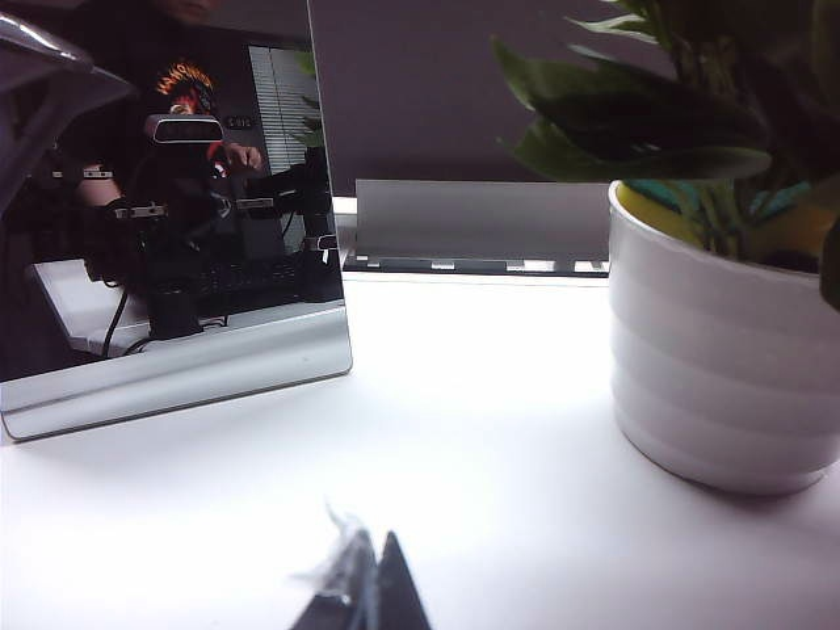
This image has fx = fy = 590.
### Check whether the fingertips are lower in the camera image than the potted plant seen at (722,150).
Yes

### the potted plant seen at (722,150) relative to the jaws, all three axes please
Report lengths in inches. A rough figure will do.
Right 4 in, up 1 in and forward 5 in

